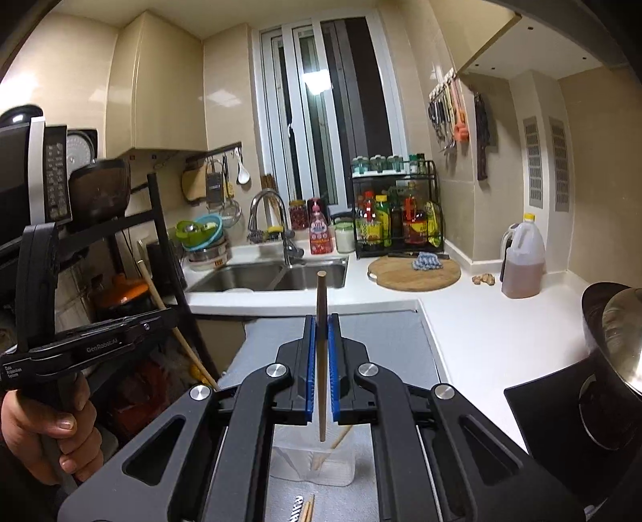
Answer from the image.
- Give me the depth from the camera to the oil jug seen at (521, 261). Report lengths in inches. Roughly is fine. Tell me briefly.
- Maybe 21 inches.
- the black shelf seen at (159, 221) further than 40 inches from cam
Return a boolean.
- false
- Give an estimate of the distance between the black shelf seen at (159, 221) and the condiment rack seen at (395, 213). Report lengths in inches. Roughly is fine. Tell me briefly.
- It's about 39 inches.
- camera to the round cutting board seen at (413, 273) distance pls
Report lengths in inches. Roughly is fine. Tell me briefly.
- It's roughly 32 inches from the lens.
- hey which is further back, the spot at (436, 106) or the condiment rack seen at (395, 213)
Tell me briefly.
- That would be the condiment rack seen at (395, 213).
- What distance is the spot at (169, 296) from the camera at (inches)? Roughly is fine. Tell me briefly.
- 36 inches.
